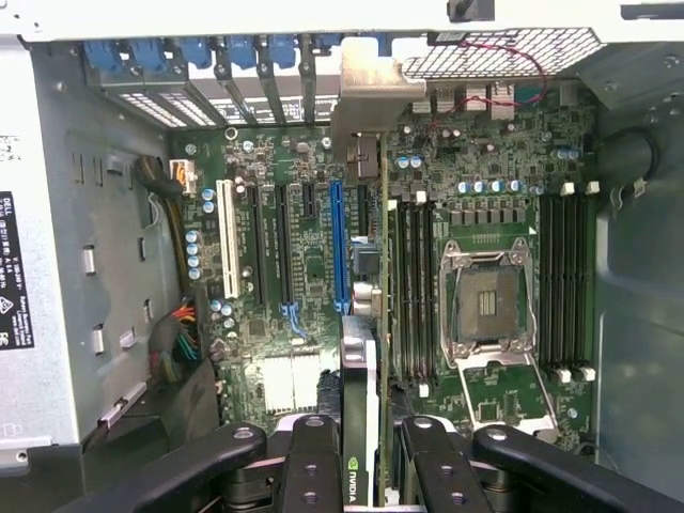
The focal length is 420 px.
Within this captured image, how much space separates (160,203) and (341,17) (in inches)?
7.15

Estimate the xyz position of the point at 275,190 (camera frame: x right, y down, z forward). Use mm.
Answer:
(-48, -52, 309)

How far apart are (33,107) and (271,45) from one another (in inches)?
3.95

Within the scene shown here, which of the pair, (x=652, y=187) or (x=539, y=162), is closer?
(x=652, y=187)

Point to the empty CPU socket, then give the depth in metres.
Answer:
(486, 304), 0.336 metres

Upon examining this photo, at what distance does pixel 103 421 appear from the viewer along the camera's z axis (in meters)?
0.196

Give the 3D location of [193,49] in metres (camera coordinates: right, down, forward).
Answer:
(-0.066, -0.095, 0.187)

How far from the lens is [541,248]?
13.10 inches

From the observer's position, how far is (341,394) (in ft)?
0.432

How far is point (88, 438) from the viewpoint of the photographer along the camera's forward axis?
18.4cm

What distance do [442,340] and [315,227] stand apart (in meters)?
0.135

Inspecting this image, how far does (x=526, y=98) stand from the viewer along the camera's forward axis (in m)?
0.312

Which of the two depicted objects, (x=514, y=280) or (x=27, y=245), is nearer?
(x=27, y=245)

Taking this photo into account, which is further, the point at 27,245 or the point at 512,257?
the point at 512,257

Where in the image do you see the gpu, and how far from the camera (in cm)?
[366,412], 12.9 cm

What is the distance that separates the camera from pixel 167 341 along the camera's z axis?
25.7cm

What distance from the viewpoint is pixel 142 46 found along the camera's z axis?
18.3 cm

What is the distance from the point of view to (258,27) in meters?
0.162

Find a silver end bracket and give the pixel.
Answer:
(368, 100)

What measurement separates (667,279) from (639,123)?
107 mm
